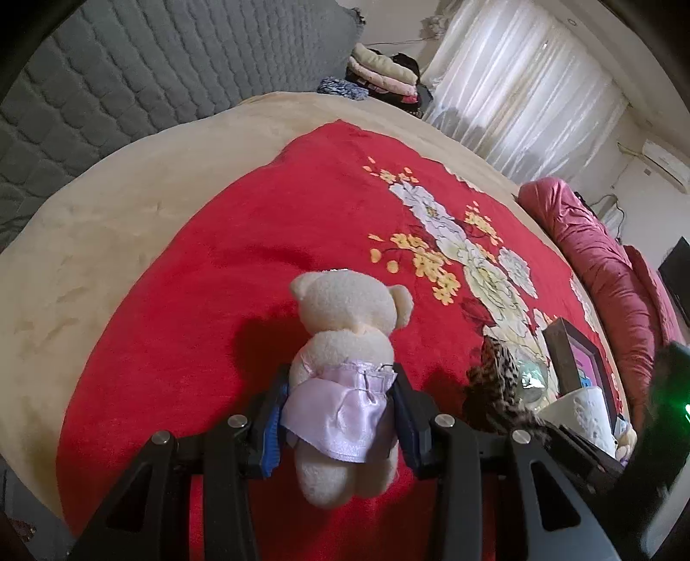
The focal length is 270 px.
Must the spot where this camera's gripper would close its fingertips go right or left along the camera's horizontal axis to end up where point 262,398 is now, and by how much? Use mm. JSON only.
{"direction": "left", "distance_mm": 28}

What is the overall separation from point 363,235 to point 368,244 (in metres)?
0.014

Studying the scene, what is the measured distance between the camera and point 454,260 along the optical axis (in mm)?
323

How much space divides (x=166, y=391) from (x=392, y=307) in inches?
4.74

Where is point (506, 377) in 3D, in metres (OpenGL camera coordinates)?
(0.109, -0.050, -0.147)

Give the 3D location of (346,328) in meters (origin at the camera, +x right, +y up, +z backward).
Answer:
(0.002, -0.011, -0.108)

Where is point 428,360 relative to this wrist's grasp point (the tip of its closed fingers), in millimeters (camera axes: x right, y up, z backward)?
(67, -11, -64)

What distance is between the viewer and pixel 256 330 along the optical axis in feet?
0.505

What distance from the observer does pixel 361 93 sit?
1.059 meters

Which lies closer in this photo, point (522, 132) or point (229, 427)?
point (229, 427)

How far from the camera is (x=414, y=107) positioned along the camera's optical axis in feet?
4.690

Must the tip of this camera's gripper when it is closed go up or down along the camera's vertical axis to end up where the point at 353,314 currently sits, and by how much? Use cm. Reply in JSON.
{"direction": "up", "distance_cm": 2.9}

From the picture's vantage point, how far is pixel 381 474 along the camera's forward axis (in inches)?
3.36

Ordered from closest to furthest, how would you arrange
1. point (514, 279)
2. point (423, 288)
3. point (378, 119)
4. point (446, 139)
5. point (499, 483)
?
point (499, 483)
point (423, 288)
point (514, 279)
point (378, 119)
point (446, 139)

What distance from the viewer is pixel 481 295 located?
29.1 cm

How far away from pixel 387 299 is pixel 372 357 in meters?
0.030

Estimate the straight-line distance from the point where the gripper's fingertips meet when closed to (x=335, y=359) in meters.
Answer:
0.035

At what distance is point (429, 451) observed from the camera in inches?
2.57

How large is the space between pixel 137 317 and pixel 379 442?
0.465ft

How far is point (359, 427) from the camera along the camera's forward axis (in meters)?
0.080

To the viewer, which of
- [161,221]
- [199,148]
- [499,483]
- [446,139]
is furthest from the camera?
[446,139]

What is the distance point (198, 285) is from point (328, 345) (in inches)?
4.17

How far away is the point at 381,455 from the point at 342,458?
0.050 ft

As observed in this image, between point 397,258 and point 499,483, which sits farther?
point 397,258

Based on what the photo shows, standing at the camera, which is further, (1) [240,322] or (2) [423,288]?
(2) [423,288]

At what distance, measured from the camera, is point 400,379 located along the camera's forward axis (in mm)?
98

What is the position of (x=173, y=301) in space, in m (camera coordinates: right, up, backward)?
(-0.102, 0.000, -0.137)
